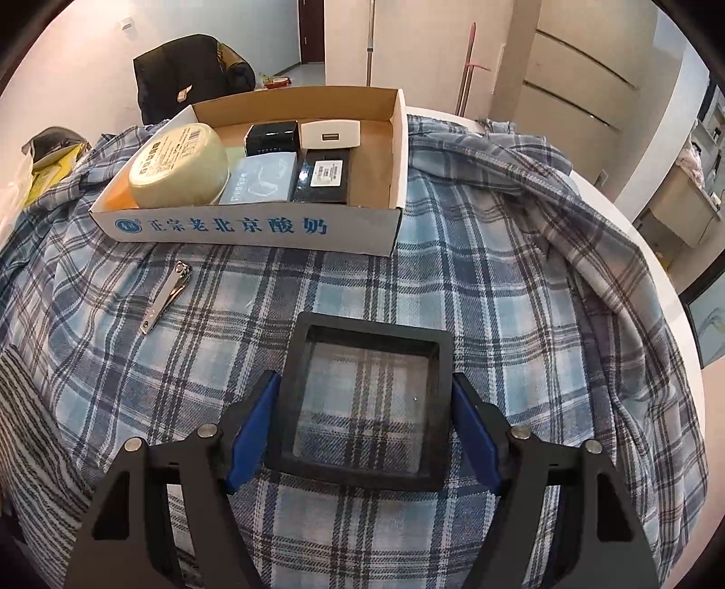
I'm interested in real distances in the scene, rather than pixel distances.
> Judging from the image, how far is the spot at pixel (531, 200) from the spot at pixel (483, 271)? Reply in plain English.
From the spot at pixel (531, 200) to the spot at pixel (483, 271) it is 3.0 inches.
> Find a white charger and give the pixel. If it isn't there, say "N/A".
(331, 134)
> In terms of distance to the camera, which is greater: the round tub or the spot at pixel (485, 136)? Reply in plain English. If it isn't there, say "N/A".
Seen from the camera, of the round tub and the spot at pixel (485, 136) the further one is the spot at pixel (485, 136).
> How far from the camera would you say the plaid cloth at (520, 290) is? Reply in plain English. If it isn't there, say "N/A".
The plaid cloth at (520, 290) sits 6.0 inches from the camera.
